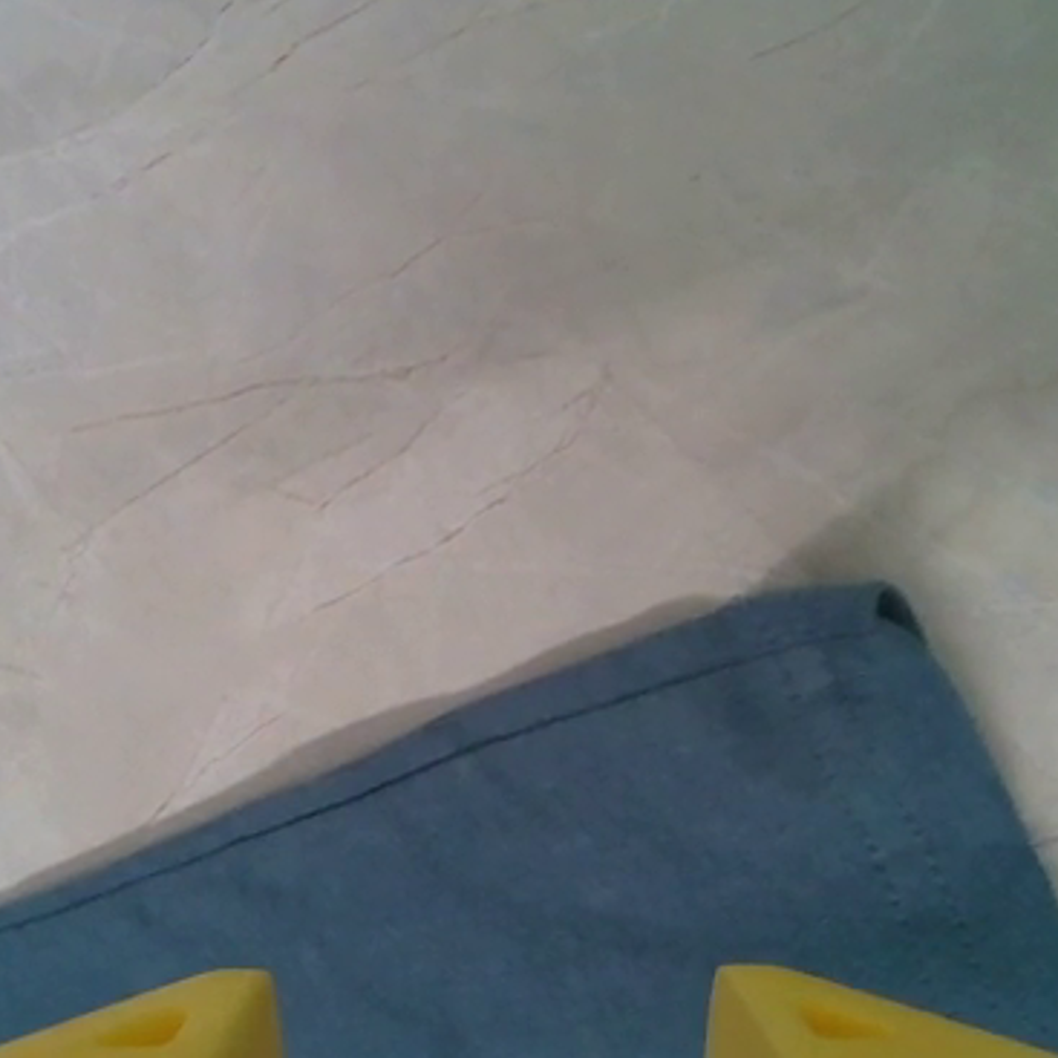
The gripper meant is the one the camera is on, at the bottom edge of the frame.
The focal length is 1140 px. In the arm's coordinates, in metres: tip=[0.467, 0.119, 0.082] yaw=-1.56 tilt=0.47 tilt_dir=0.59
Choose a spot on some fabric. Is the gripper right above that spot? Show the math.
Fabric: at (494, 912)
Spot straight below the gripper: (616, 823)
Gap right in the image ~ -0.018 m
Gap up in the image ~ -0.015 m
Image right, in the arm's axes = (cos(yaw), sin(yaw)) = (cos(-1.56), sin(-1.56)) = (0.011, -1.000)
Image up, in the arm's axes = (-sin(yaw), cos(yaw)) = (1.000, 0.011)
Move = gap right * image right + gap up * image up = -0.018 * (0.011, -1.000) + (-0.015) * (1.000, 0.011) = (-0.015, 0.018) m
New position = tip + move = (0.467, 0.119) + (-0.015, 0.018) = (0.452, 0.137) m
Length of the move = sqrt((-0.015)**2 + 0.018**2) = 0.023 m
Lined up (within 0.02 m)? 0.023 >= 0.02, so no
